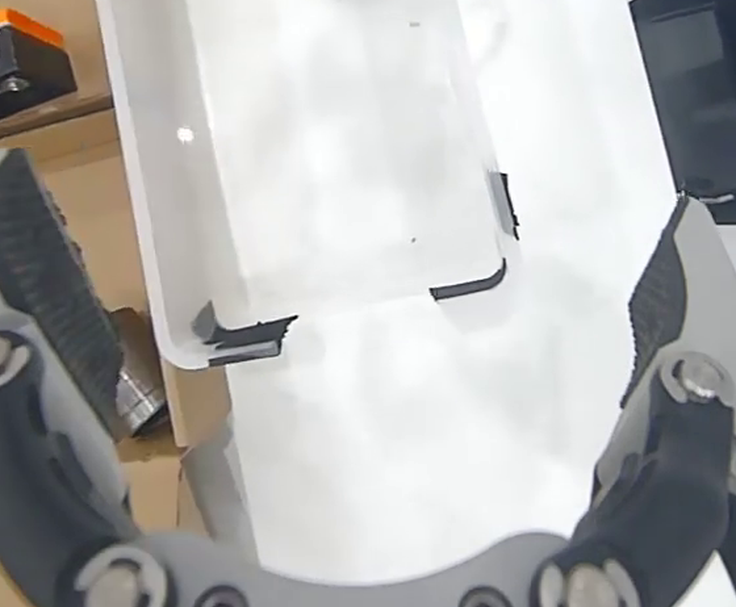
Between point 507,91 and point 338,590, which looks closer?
point 338,590

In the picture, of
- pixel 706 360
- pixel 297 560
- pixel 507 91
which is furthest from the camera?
pixel 297 560

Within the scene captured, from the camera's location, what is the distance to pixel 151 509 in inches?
16.04

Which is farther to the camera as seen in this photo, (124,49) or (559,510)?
(559,510)

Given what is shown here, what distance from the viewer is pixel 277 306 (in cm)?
43.1

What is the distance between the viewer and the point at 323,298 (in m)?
0.42

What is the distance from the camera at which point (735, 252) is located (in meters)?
0.66

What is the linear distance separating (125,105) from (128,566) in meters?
0.32

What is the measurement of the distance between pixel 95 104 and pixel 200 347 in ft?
0.54

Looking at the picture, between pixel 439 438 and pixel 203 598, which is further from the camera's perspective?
pixel 439 438

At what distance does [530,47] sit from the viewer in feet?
1.23

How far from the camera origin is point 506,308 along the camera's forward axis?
0.40 m

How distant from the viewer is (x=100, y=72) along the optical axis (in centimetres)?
43.1

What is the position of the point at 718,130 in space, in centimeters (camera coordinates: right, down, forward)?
(41.8, -20.2, 72.1)

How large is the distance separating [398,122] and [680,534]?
1.161ft

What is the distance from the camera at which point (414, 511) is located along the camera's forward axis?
1.430 ft

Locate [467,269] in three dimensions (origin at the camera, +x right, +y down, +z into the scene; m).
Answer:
(0.063, -0.022, 0.405)

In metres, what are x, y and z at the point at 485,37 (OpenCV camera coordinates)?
(0.076, -0.168, 0.379)

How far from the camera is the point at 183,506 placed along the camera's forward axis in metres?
0.40

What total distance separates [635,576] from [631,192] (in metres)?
0.35

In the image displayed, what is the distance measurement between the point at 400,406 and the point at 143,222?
0.654 feet

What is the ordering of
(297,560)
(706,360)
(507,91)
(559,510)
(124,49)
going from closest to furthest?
1. (706,360)
2. (124,49)
3. (507,91)
4. (559,510)
5. (297,560)
